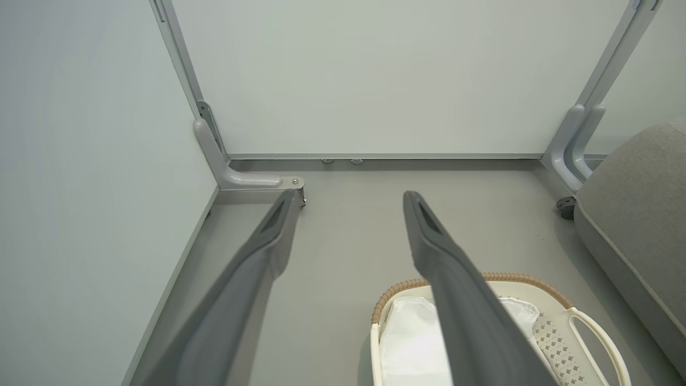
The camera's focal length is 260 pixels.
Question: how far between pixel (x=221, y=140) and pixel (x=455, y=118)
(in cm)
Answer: Roughly 62.4 cm in a straight line.

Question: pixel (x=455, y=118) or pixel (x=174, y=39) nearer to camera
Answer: Going with pixel (x=174, y=39).

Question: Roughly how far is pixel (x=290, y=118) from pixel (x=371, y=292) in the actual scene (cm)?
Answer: That's roughly 45.5 cm.

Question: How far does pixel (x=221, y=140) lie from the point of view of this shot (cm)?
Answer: I'd say 70.0 cm.

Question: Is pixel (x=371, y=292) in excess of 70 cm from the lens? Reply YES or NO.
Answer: NO

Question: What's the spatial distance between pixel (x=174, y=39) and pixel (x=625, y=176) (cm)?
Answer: approx 91.3 cm

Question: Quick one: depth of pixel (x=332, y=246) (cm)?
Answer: Its depth is about 61.0 cm.

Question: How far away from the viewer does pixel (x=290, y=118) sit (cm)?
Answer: It's 66.7 cm away.

